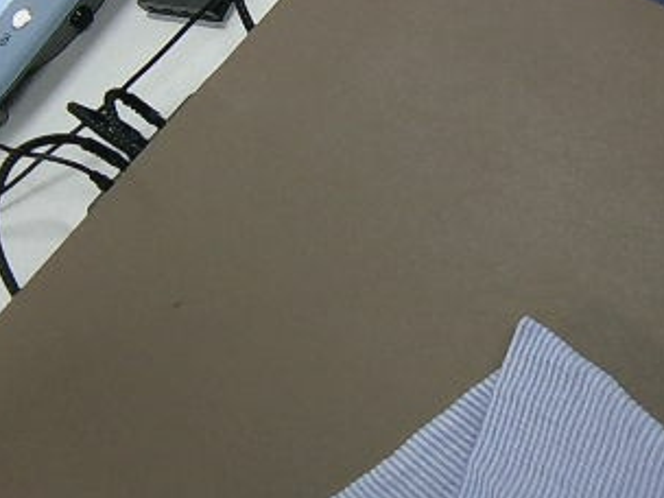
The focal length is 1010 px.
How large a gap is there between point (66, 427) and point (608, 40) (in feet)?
0.869

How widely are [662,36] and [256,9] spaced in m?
0.337

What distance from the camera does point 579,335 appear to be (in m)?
0.330

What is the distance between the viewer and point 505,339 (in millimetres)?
344

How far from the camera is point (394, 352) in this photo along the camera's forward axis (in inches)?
14.37

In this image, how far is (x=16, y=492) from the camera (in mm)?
429

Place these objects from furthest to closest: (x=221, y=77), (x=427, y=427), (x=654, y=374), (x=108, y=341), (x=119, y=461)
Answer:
1. (x=221, y=77)
2. (x=108, y=341)
3. (x=119, y=461)
4. (x=427, y=427)
5. (x=654, y=374)

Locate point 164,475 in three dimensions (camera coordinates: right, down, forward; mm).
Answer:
(-61, 84, 395)

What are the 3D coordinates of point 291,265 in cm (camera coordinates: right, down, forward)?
(-1.6, 0.6, 40.6)

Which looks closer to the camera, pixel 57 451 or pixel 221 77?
pixel 57 451

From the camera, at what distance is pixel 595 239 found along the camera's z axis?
1.119 feet

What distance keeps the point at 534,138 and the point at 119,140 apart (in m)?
0.241

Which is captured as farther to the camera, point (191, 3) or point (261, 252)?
point (191, 3)

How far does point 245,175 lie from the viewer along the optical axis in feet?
1.441

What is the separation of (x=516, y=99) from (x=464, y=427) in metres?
0.128

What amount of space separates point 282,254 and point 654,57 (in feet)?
0.538

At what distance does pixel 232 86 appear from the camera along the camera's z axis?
0.467 meters

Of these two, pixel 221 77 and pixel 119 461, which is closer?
pixel 119 461

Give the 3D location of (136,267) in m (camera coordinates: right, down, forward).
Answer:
(-0.083, 0.007, 0.449)

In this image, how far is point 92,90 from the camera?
2.254 ft

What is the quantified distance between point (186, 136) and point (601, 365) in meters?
0.229

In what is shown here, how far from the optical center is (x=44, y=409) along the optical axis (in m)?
0.441

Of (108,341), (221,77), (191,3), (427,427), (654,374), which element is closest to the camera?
(654,374)
